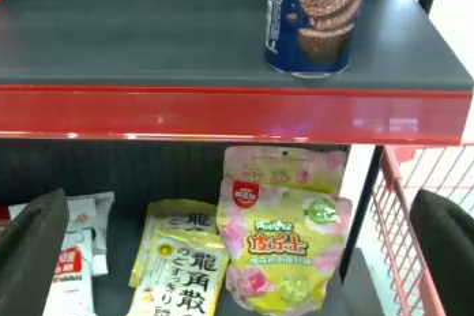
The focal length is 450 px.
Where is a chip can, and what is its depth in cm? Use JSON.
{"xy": [315, 2], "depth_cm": 29.3}
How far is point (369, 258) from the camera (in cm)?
135.1
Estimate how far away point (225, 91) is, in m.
0.33
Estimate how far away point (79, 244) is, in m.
0.72
